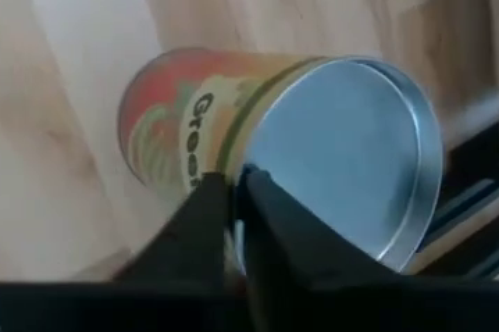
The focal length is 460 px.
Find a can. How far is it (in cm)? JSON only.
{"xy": [320, 118], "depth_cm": 12.5}
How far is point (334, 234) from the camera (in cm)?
7.4
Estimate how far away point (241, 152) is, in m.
0.107
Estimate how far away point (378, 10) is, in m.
0.219
